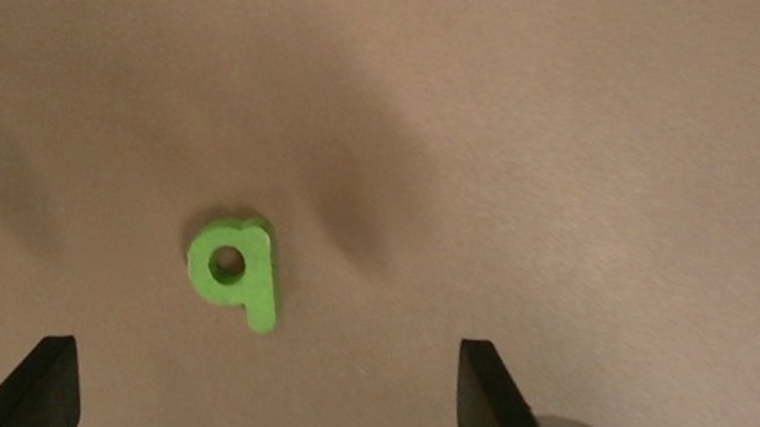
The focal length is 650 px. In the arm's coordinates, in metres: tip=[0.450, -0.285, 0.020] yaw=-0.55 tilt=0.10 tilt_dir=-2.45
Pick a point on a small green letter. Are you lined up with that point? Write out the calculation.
Small green letter: at (249, 284)
Spot straight below the gripper: (275, 333)
Error right in the picture: about -0.006 m
Error up in the picture: about 0.016 m
Picture right, in the arm's axes = (cos(yaw), sin(yaw)) = (cos(-0.55), sin(-0.55)) = (0.853, -0.523)
Picture up, in the arm's axes = (-sin(yaw), cos(yaw)) = (0.523, 0.853)
Move = error right * picture right + error up * picture up = -0.006 * (0.853, -0.523) + 0.016 * (0.523, 0.853) = (0.003, 0.017) m
Target = tip + move = (0.450, -0.285) + (0.003, 0.017) = (0.453, -0.268) m
Distance to move = sqrt(0.003^2 + 0.017^2) = 0.017 m
Lined up (within 0.02 m)? 0.017 < 0.02, so yes
